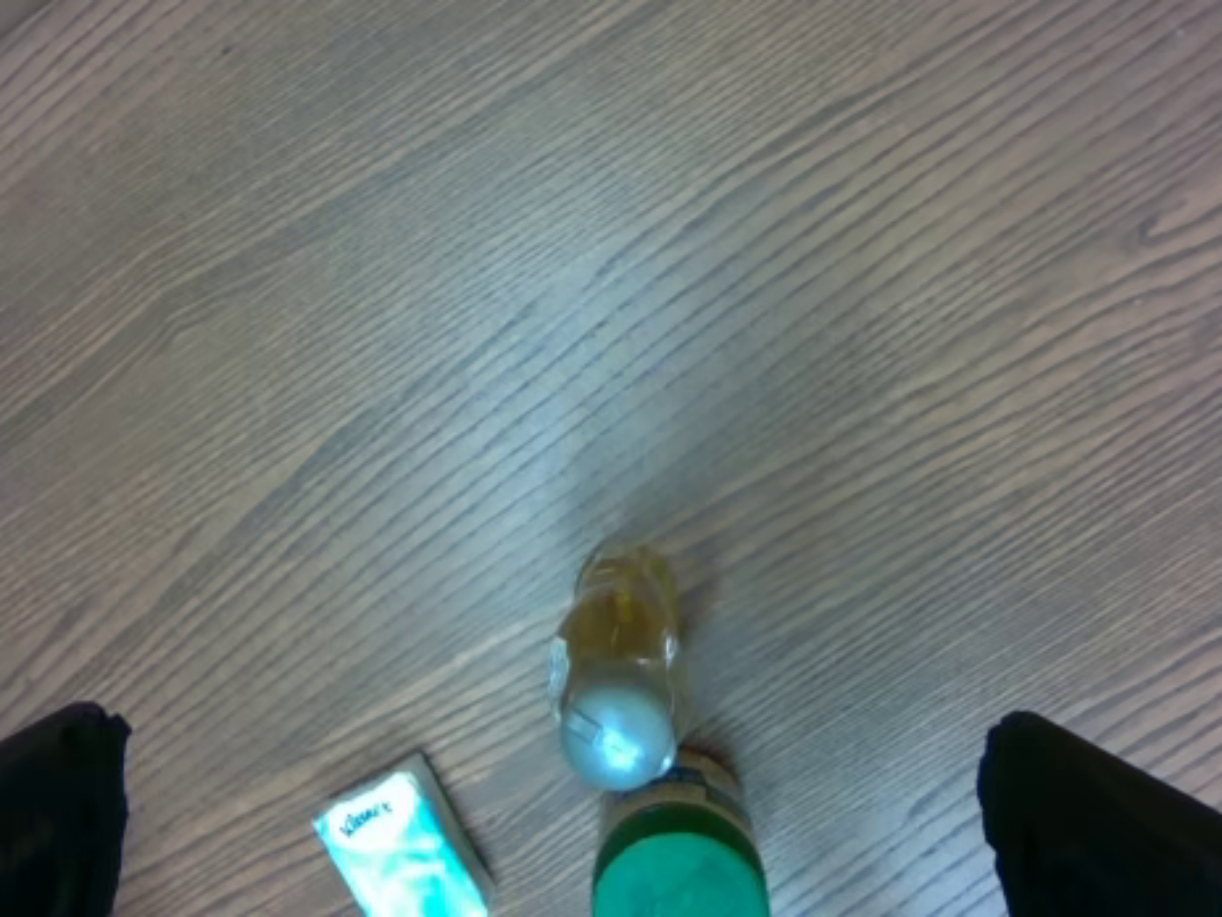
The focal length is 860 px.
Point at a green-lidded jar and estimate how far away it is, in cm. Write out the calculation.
Pixel: (678, 868)
Endpoints: (601, 832), (751, 832)
Size in the image = 751 − 601 = 150 px
Physical size ≈ 5.7 cm
Distance = focal length × physical size / size in the image = 860 × 5.7 / 150 = 32.7 cm
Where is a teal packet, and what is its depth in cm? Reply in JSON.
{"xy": [391, 833], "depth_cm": 37.7}
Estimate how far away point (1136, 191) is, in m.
0.370
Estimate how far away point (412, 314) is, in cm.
39.7
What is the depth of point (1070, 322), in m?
0.373
